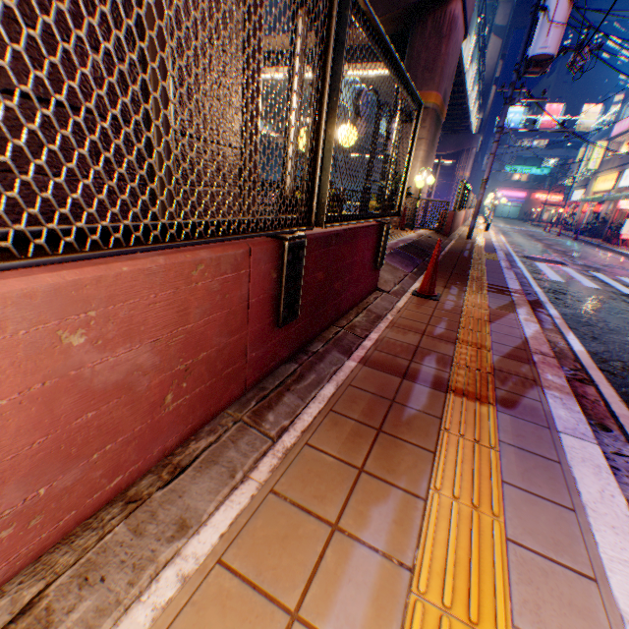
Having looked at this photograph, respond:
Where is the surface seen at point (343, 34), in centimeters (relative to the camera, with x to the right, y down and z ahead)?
(15, -141, 159)

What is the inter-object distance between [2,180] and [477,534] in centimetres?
313

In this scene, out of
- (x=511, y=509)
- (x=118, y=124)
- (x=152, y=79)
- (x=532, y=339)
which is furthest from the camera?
(x=532, y=339)

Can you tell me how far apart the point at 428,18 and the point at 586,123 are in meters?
68.8

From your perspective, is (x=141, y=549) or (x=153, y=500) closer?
(x=141, y=549)

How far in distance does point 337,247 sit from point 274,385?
1351mm

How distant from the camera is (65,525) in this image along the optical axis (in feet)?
3.75

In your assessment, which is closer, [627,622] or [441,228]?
[627,622]

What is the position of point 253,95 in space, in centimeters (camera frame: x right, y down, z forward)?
(-59, -211, 304)

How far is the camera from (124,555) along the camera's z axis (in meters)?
1.13

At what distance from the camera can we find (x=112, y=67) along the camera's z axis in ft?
7.23

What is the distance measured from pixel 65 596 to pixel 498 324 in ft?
14.3

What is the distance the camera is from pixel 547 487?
5.47 feet

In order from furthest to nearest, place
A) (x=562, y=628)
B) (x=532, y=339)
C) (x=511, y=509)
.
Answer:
1. (x=532, y=339)
2. (x=511, y=509)
3. (x=562, y=628)

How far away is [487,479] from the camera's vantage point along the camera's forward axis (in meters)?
1.67

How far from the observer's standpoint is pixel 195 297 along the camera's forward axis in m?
1.42

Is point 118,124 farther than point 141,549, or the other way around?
point 118,124

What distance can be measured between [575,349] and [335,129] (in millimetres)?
4230

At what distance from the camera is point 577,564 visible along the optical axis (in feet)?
4.31

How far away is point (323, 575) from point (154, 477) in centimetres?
83

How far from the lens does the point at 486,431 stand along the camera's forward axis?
6.64ft

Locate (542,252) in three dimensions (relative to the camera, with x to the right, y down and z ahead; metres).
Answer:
(10.32, -2.83, 14.27)

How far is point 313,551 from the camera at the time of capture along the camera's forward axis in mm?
1244
